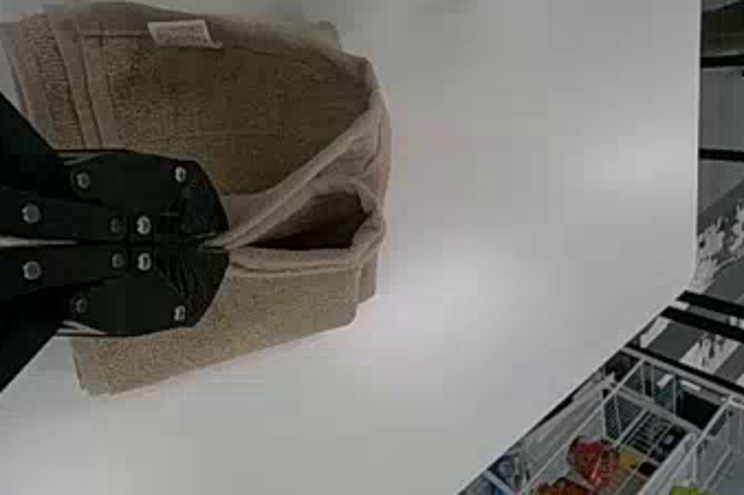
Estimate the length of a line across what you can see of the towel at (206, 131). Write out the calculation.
Physical size ~ 19.8 cm
Edges: (178, 11), (257, 349)
Size in the image = sqrt((257 - 178)**2 + (349 - 11)**2) = 347 px
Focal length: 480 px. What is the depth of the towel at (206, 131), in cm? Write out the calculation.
Distance from the camera = focal length * physical size / size in the image = 480 * 19.8 / 347 = 27.4 cm
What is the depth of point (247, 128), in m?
0.285
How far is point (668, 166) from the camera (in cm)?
61.5
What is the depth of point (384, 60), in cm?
35.3
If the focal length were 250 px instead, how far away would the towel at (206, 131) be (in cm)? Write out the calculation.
Distance from the camera = focal length * physical size / size in the image = 250 * 19.8 / 347 = 14.3 cm
